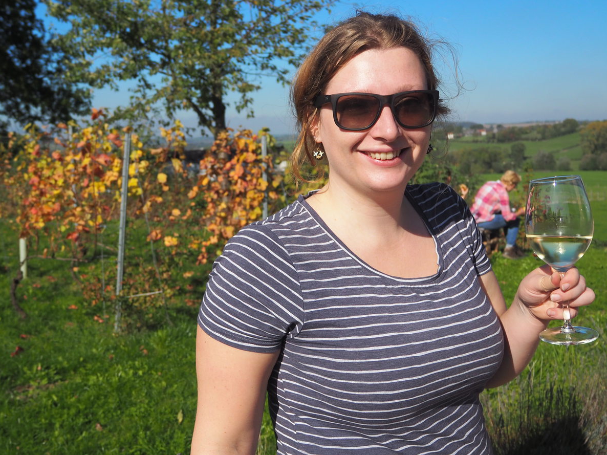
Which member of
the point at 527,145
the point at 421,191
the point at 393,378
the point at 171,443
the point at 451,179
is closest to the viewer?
the point at 393,378

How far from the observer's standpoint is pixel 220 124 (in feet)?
37.9

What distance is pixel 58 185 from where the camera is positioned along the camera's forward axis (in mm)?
5621

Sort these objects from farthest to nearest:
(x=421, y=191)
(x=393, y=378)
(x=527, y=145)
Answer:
(x=527, y=145), (x=421, y=191), (x=393, y=378)

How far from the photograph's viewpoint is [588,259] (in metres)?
8.98

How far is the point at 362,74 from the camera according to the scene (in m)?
1.35

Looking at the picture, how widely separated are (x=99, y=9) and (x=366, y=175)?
10.4 m

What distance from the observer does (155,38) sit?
10.4m

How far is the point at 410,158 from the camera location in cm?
140

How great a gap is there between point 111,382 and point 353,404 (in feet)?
11.5

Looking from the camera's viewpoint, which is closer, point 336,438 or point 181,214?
point 336,438

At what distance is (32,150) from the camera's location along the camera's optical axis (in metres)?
6.24

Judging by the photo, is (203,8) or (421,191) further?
(203,8)

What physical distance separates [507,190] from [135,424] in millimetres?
7903

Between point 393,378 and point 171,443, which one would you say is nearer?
point 393,378

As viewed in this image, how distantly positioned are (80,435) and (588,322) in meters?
4.49

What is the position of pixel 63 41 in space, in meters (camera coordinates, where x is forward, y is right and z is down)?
(10.59, -4.61, -3.58)

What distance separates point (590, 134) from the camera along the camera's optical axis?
12.5 meters

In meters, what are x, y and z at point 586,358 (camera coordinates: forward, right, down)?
(3.86, 1.87, 0.87)

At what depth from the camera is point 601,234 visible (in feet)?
36.2

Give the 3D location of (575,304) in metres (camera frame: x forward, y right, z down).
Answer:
(1.40, 0.65, 0.18)

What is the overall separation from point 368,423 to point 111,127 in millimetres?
5649

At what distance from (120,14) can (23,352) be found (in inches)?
289
